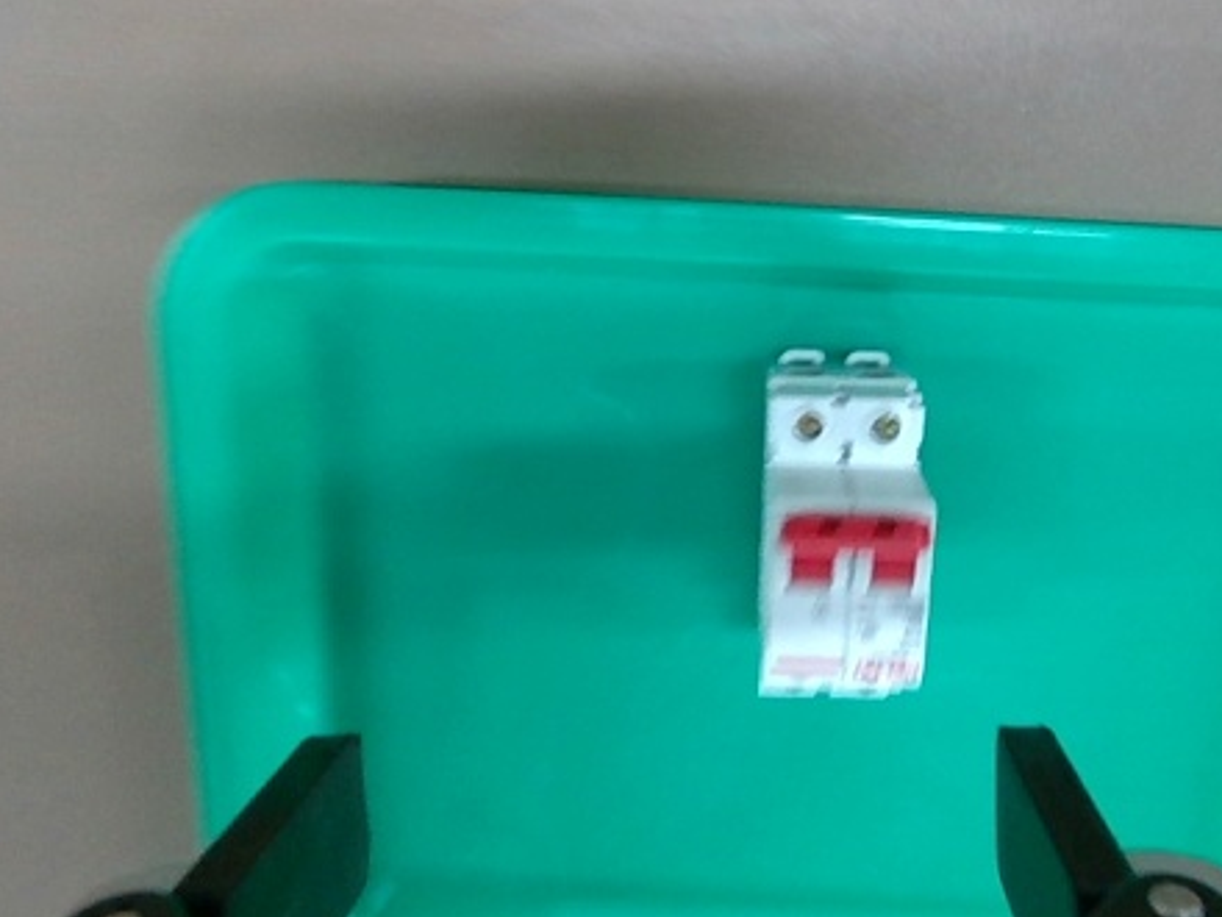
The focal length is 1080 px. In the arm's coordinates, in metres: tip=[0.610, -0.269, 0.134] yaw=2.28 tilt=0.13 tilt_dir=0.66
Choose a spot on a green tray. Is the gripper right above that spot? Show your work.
Green tray: pixel (387, 523)
Spot straight below the gripper: (709, 453)
Gap right in the image ≈ -0.090 m
Gap up in the image ≈ -0.019 m
Image right, in the arm's axes = (cos(yaw), sin(yaw)) = (cos(2.28), sin(2.28)) = (-0.651, 0.759)
Image up, in the arm's axes = (-sin(yaw), cos(yaw)) = (-0.759, -0.651)
Move = gap right * image right + gap up * image up = -0.090 * (-0.651, 0.759) + (-0.019) * (-0.759, -0.651) = (0.073, -0.056) m
Goal = tip + move = (0.610, -0.269) + (0.073, -0.056) = (0.683, -0.325) m
Length of the move = sqrt(0.073^2 + (-0.056)^2) = 0.092 m
Lined up (within 0.02 m)? 0.092 >= 0.02, so no
